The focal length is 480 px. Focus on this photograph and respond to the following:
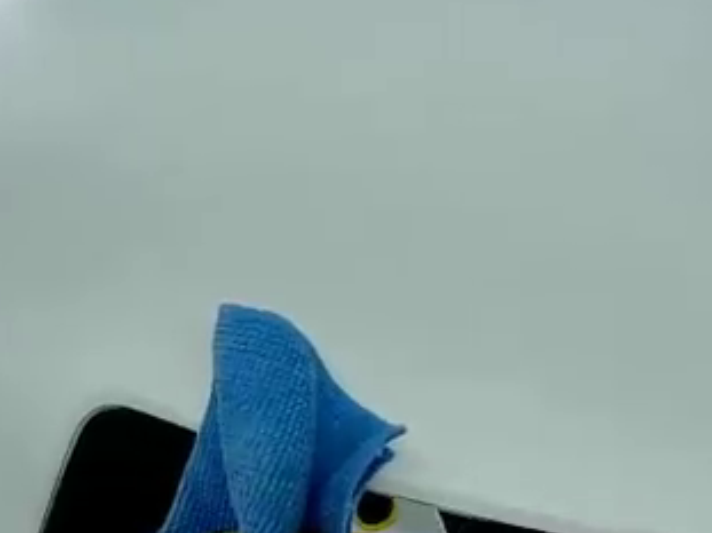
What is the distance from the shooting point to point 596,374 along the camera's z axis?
5.69 inches

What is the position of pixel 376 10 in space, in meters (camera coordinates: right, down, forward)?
(0.018, -0.142, 0.242)

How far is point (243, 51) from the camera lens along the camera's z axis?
230mm

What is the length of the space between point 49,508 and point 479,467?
14.2 centimetres

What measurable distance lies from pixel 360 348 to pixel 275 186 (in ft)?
0.241

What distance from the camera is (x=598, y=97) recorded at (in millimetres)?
206

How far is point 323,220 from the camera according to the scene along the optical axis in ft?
0.577

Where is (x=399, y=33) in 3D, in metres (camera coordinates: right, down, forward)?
(0.028, -0.121, 0.230)

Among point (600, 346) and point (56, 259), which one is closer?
point (600, 346)

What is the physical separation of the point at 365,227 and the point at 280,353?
6.9 cm

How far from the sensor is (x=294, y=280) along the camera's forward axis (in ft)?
0.540

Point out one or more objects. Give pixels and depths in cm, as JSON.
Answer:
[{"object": "blue cleaning cloth", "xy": [273, 433], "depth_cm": 10.6}, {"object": "white table", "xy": [399, 133], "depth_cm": 19.5}]

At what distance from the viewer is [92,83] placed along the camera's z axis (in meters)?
0.233

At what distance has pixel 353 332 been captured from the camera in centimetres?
15.5

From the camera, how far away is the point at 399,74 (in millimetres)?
214

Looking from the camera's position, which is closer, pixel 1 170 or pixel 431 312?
pixel 431 312

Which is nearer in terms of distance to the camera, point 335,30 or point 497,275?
point 497,275

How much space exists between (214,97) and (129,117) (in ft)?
0.147
